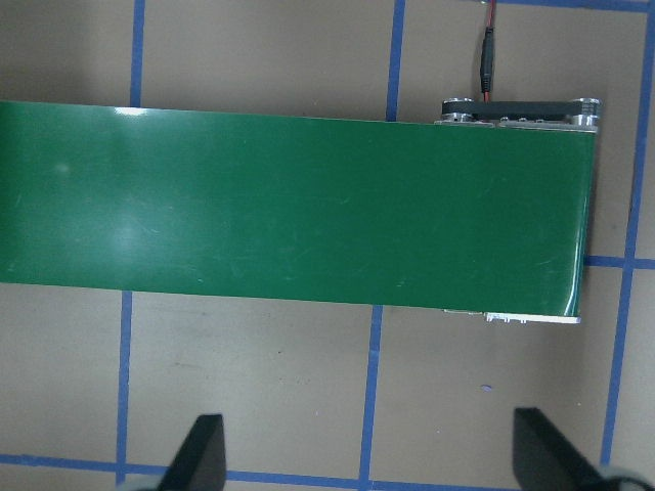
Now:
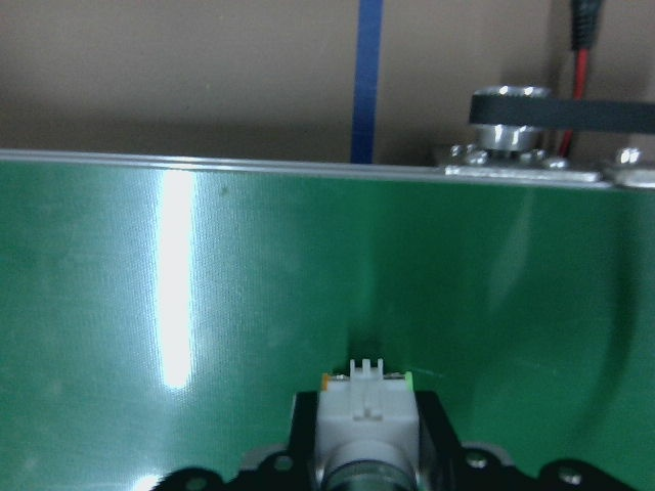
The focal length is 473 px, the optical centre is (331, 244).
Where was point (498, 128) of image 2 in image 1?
[454, 114]
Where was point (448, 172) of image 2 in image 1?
[435, 122]
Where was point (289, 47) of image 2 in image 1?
[355, 87]
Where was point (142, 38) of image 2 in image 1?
[284, 80]
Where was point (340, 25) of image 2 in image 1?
[380, 78]
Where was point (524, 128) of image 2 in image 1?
[465, 114]
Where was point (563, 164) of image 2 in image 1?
[481, 124]
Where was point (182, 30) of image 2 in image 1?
[304, 77]
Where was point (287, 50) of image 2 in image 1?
[354, 88]
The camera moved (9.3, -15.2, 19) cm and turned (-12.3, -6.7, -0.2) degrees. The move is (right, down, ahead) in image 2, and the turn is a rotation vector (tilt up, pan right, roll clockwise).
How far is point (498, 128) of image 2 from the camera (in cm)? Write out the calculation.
Match in image 1: (454, 114)
Lens distortion: small
Corrected for the turn = (454, 114) rotated by (12.3, 6.7, 0.2) degrees = (531, -12)
Disparity in y = -12 - 128 = -140 px
Pixels from centre = -12 - 244 = -256 px
Depth = (focal length * move down - pixels from centre * move ahead) / disparity = (473 * (-15.2) - (-256) * 19) / (-140) = (-7189.6 - (-4864)) / (-140) = -2325.6 / (-140) = 16.6 cm
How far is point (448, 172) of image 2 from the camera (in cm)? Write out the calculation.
Match in image 1: (435, 122)
Lens distortion: small
Corrected for the turn = (435, 122) rotated by (12.3, 6.7, 0.2) degrees = (508, -1)
Disparity in y = -1 - 172 = -173 px
Pixels from centre = -1 - 244 = -245 px
Depth = (focal length * move down - pixels from centre * move ahead) / disparity = (473 * (-15.2) - (-245) * 19) / (-173) = (-7189.6 - (-4655)) / (-173) = -2534.6 / (-173) = 14.7 cm
